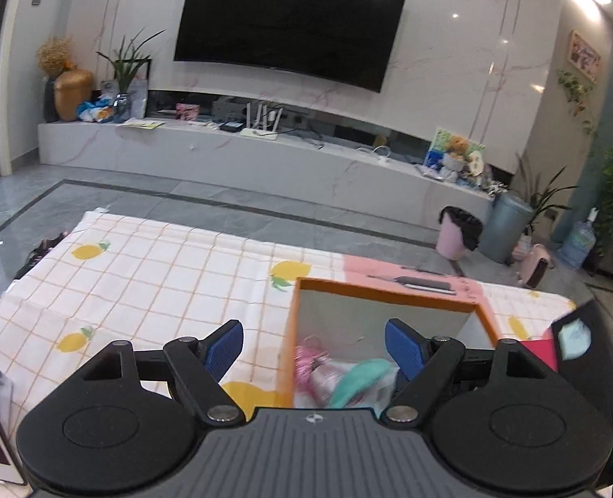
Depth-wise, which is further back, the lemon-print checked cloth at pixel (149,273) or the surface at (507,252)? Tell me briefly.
The surface at (507,252), by depth.
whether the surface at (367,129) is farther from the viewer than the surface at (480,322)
yes
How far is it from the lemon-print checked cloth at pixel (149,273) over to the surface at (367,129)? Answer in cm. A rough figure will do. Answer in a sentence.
I get 166 centimeters.
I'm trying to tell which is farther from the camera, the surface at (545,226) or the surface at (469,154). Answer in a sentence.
That's the surface at (545,226).
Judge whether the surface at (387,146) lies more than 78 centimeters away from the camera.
yes
